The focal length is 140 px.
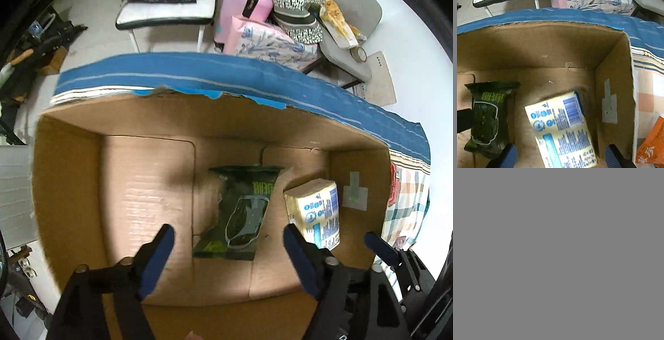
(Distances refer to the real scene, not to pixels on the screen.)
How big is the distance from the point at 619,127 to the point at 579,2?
839mm

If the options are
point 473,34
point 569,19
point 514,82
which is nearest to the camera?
point 473,34

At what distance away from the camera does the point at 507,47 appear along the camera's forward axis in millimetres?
144

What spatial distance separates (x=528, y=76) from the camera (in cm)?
20.5

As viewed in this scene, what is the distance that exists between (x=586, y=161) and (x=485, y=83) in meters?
0.158

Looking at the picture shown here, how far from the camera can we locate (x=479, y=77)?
207 millimetres

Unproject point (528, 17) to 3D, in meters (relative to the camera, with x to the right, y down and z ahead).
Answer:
(-0.057, -0.124, 0.234)

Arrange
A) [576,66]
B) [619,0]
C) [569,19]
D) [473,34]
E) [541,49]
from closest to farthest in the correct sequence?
[473,34], [541,49], [576,66], [569,19], [619,0]

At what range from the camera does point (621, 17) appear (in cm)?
23.8

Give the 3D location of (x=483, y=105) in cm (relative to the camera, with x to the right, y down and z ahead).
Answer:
(-9.4, 2.4, 15.2)

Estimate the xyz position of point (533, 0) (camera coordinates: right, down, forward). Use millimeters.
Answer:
(-236, -755, 1078)

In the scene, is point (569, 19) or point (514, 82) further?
point (569, 19)

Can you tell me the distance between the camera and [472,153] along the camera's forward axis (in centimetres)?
18.2

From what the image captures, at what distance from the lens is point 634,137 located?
3.55 inches

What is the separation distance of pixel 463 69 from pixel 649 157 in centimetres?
32.7

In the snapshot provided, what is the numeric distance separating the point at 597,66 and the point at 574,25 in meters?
0.097

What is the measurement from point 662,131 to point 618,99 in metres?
0.115

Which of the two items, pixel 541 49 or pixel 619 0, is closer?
pixel 541 49

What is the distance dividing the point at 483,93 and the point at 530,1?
1205mm

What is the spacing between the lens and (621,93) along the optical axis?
0.116 meters

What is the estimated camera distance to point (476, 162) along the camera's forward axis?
0.180m

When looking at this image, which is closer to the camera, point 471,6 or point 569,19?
point 569,19

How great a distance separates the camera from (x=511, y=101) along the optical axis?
19.8cm
